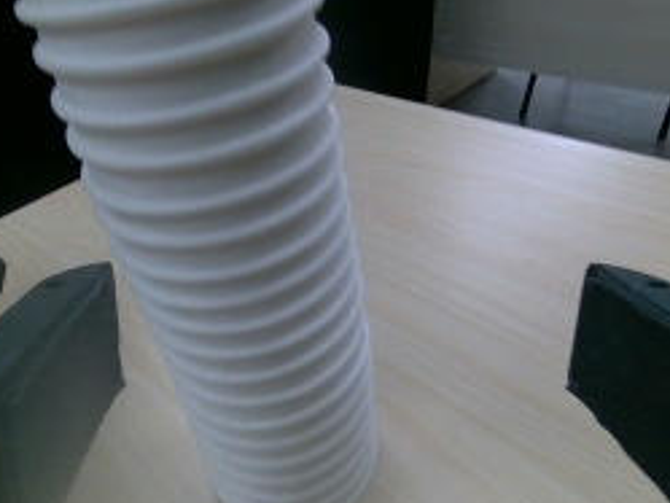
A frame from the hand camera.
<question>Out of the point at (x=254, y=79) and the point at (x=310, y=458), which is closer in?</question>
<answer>The point at (x=254, y=79), I think.</answer>
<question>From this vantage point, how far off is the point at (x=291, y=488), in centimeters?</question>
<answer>Roughly 24.6 cm from the viewpoint.</answer>
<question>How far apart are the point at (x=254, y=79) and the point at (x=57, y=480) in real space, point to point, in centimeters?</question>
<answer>Close to 11.0 cm.</answer>
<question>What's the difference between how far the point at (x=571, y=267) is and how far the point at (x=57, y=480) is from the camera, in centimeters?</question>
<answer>Close to 32.3 cm.</answer>
